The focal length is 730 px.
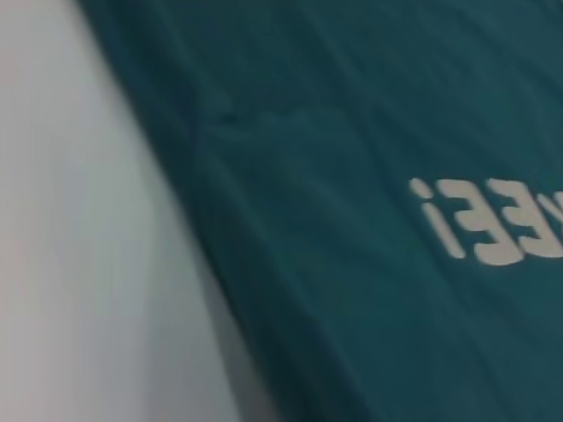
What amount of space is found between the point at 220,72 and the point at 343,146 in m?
0.068

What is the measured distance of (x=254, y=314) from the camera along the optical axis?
0.828 ft

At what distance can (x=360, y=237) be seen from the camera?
1.021 feet

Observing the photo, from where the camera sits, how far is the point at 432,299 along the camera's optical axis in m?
0.310

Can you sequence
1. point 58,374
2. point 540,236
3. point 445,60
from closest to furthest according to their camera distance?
point 58,374
point 540,236
point 445,60

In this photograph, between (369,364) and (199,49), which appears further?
(199,49)

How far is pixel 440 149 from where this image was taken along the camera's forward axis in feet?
1.314

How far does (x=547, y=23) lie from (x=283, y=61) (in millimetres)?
339

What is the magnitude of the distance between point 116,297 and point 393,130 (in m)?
0.199

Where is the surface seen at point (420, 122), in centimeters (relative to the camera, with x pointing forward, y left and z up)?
(40.9, -7.7, 5.0)

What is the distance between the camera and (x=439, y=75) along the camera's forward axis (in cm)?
45.8

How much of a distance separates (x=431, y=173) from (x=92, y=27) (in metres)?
0.180

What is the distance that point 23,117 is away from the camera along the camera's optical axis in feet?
0.885

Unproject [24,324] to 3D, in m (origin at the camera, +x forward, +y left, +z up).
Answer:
(0.219, 0.076, -0.034)

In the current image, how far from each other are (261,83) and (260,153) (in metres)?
0.056

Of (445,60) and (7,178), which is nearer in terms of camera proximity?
(7,178)

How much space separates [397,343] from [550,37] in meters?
0.410

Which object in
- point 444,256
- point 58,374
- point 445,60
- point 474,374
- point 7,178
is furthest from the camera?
point 445,60

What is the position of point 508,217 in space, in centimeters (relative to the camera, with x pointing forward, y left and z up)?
(39.0, -12.0, -0.3)

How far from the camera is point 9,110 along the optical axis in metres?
0.268

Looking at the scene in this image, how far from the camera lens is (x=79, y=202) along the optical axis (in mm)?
258

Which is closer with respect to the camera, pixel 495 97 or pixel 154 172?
pixel 154 172

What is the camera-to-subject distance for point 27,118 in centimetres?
27.0
